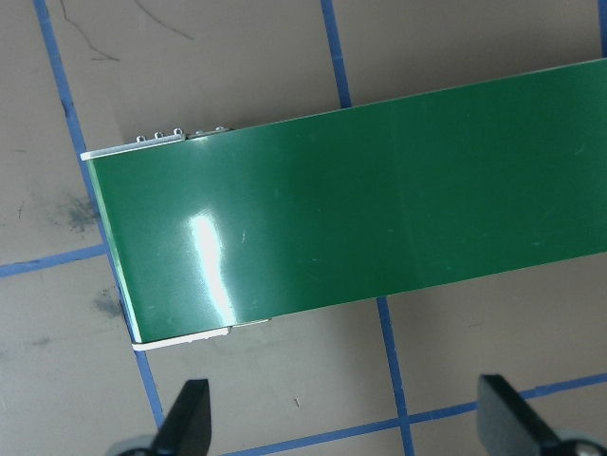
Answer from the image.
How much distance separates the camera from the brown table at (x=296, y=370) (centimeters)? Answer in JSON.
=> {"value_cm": 43.3}
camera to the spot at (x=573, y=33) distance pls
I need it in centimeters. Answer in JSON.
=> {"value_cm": 38.9}
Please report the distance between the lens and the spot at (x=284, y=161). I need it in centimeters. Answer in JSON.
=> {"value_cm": 33.3}
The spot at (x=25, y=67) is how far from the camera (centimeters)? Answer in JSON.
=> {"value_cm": 38.0}
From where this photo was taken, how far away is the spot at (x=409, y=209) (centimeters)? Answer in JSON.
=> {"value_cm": 34.1}
